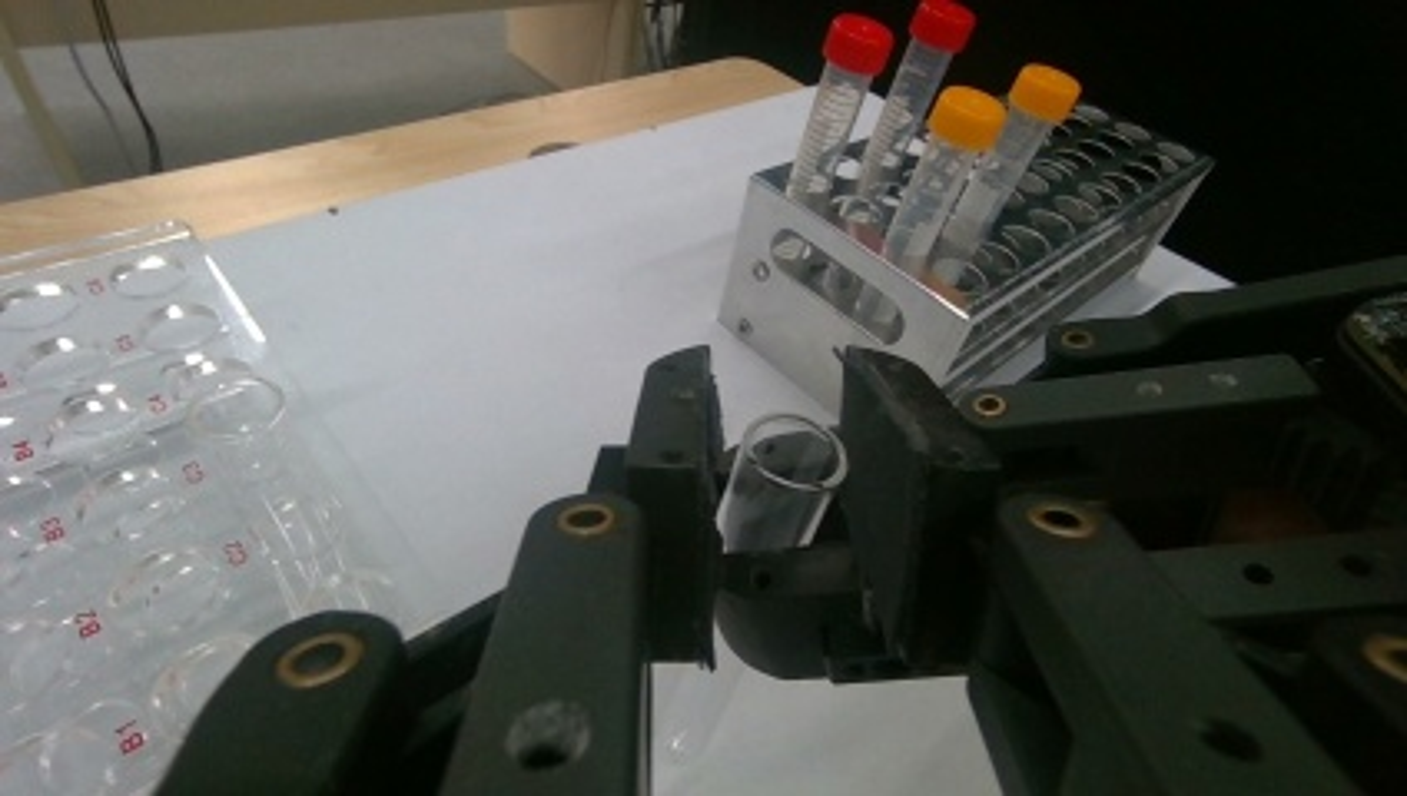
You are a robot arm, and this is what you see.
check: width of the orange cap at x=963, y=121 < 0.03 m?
yes
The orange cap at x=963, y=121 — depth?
about 0.215 m
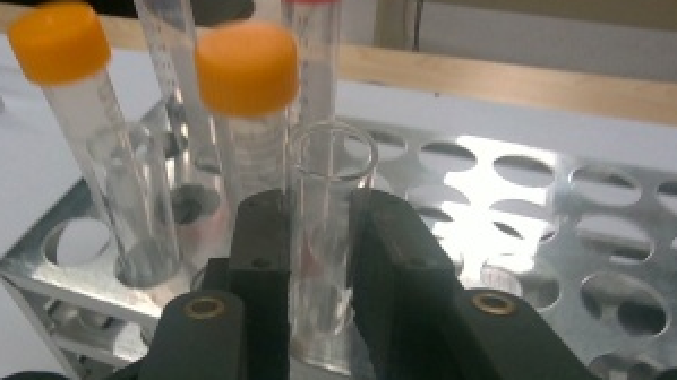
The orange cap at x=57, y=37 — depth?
about 0.109 m
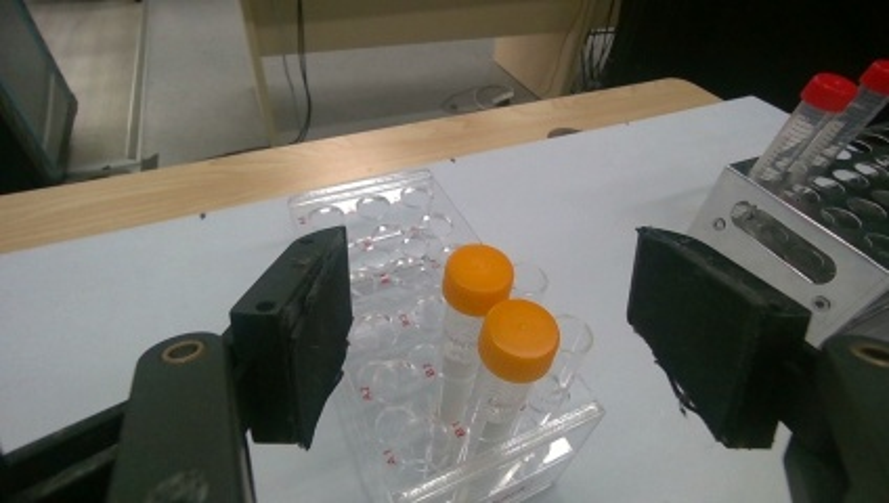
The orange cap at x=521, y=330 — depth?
about 0.120 m
